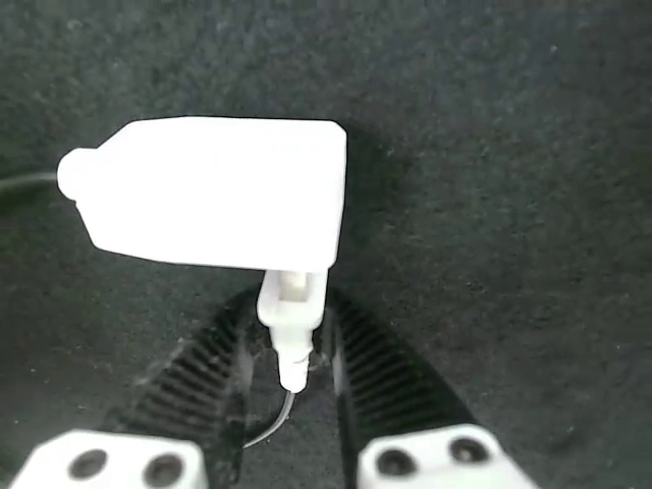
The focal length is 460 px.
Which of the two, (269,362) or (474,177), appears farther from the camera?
(269,362)

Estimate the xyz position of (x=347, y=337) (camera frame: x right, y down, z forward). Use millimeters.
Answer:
(6, 23, 107)

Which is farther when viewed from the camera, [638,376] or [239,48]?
[638,376]

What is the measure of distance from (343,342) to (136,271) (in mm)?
68

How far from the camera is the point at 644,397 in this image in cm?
14.1

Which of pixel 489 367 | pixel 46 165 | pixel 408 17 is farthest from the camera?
pixel 489 367

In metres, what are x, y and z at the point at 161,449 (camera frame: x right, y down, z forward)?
(-0.026, 0.034, 0.075)

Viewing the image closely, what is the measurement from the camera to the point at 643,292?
118 mm

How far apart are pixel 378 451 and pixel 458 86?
0.070 meters

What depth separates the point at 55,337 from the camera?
0.526ft

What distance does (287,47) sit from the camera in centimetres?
9.3

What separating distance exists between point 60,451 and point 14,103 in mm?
80

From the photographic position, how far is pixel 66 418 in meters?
0.193

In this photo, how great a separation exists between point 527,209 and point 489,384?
2.59 inches

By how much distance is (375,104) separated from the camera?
0.320 feet

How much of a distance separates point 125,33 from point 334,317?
7.8 centimetres

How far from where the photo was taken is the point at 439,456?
0.074m

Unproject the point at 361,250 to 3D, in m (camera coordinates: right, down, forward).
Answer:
(0.011, 0.003, 0.121)

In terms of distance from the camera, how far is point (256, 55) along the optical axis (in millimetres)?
95

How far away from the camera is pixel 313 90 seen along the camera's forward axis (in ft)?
0.319

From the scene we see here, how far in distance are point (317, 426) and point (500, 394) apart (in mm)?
67

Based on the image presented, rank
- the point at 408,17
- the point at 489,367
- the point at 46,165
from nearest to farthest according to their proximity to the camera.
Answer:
the point at 408,17, the point at 46,165, the point at 489,367

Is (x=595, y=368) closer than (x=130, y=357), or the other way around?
(x=595, y=368)
